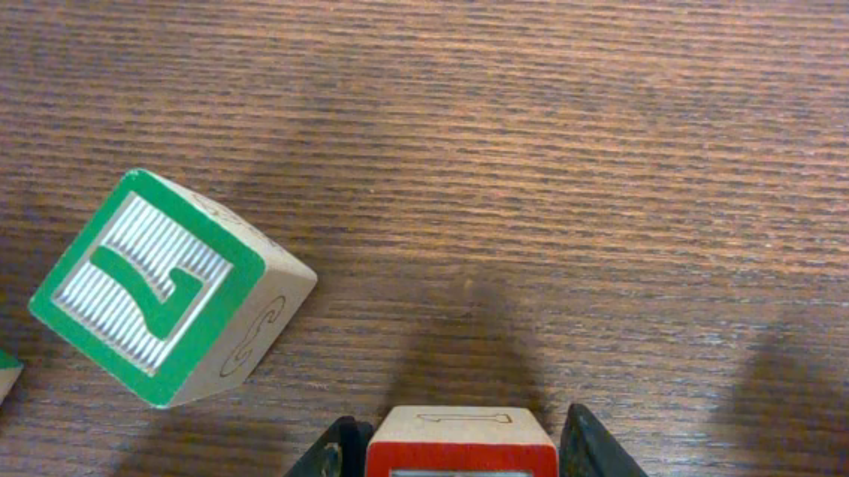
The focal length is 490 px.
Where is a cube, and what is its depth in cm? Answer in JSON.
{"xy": [174, 290], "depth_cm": 8.2}
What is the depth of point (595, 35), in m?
0.117
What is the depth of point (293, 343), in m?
0.111
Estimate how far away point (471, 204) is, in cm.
11.3
